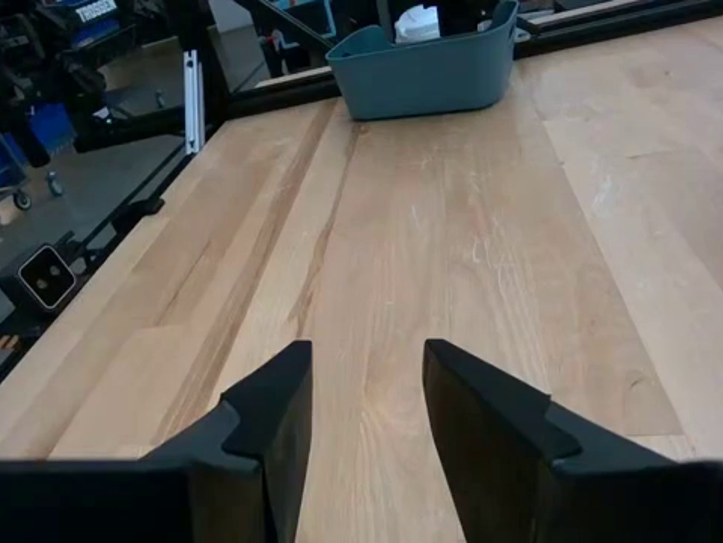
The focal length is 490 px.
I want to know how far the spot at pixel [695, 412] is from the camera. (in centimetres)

21.8 cm.

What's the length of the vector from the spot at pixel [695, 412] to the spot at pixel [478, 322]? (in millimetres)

107 mm.

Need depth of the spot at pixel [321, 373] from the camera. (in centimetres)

28.1 cm.

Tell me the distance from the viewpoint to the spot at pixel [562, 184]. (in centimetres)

38.4 cm.

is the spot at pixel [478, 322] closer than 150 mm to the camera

No.

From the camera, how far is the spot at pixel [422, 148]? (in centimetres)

49.4 cm.

